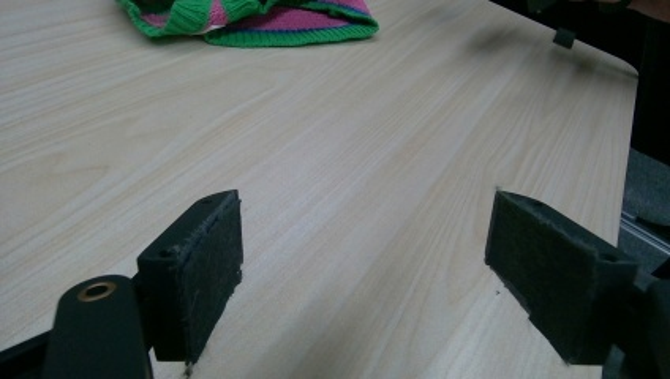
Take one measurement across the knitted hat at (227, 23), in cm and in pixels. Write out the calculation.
Real size ≈ 19.0 cm
Edges: (133, 23), (375, 23)
Size in the image = 375 − 133 = 242 px
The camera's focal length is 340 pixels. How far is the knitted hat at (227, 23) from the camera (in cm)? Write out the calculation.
Depth = focal length × real size / size in the image = 340 × 19.0 / 242 = 26.7 cm
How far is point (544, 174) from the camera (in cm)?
22.8
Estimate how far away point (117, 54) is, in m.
0.22
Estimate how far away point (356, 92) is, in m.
0.25
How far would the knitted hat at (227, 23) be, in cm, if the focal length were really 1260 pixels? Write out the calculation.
Depth = focal length × real size / size in the image = 1260 × 19.0 / 242 = 98.9 cm
